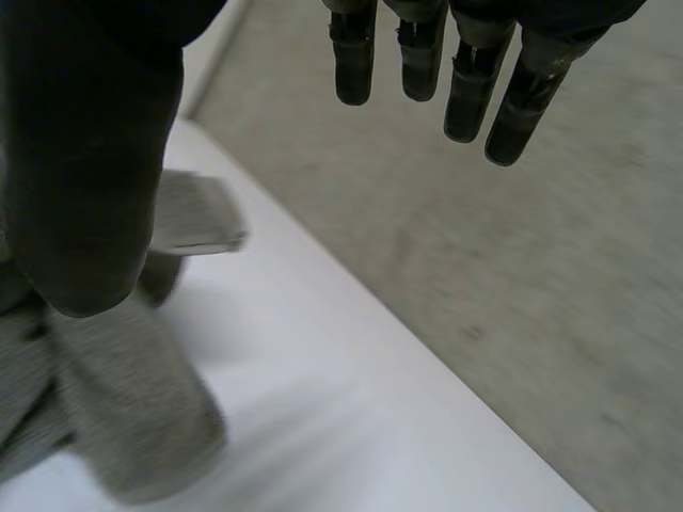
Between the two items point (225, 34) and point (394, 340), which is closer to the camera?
point (394, 340)

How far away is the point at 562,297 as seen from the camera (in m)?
0.587

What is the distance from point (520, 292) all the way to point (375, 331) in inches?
8.69

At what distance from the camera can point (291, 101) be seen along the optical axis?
831 mm

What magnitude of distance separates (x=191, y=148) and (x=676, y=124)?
76.1 centimetres

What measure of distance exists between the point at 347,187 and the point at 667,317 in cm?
50.8

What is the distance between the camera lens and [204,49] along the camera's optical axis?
0.891m

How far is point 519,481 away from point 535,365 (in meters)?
0.159

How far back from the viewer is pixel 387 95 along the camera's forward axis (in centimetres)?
72.5

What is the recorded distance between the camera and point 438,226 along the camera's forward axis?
680 mm

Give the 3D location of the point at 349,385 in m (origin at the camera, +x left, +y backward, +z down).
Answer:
(-0.014, -0.488, 0.154)

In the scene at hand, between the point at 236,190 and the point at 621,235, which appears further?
the point at 236,190

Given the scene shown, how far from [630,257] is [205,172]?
0.663m

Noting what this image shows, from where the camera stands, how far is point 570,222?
1.912ft

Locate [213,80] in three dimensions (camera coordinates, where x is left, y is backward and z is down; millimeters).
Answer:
(279, -943, -388)

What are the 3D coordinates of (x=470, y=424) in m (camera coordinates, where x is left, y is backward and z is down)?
(-0.180, -0.568, 0.233)

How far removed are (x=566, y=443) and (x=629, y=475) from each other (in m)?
0.077

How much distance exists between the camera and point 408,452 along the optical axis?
0.458 meters

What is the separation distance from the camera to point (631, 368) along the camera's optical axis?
54.6 centimetres

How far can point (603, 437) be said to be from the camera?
0.562 meters

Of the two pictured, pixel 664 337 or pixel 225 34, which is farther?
pixel 225 34
